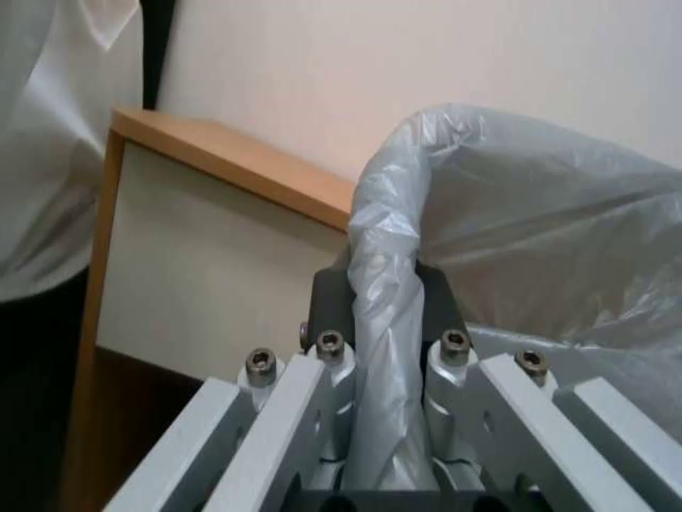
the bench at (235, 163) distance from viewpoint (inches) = 11.0
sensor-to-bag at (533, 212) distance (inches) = 5.9
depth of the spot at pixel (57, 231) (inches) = 13.4
